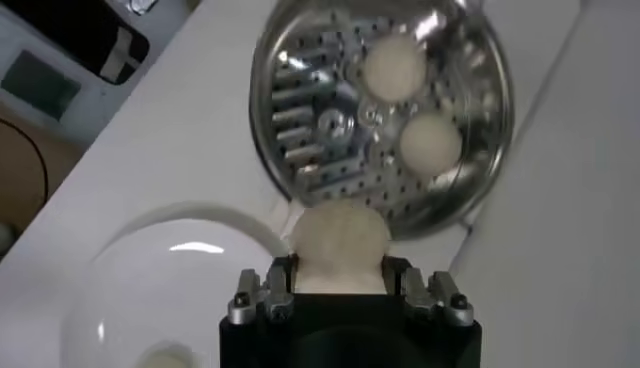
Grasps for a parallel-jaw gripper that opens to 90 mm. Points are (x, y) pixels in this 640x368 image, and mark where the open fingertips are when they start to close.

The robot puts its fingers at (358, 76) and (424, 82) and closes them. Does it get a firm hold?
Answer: Yes

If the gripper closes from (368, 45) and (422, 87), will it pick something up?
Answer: Yes

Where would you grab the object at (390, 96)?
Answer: [[369, 40], [413, 100]]

